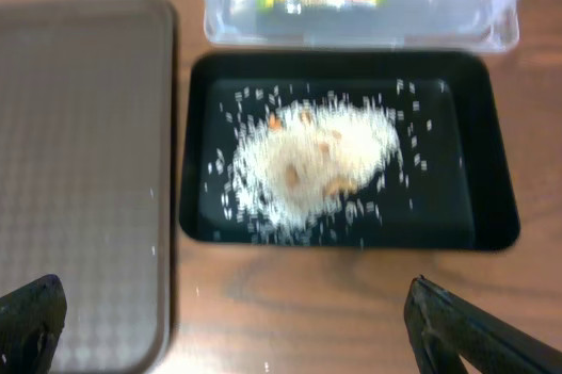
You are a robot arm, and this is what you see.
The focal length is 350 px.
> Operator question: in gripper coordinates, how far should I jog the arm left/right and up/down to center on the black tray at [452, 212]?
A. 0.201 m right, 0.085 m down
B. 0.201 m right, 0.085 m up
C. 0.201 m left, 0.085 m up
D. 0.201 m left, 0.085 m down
A
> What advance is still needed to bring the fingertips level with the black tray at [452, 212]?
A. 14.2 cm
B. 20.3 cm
B
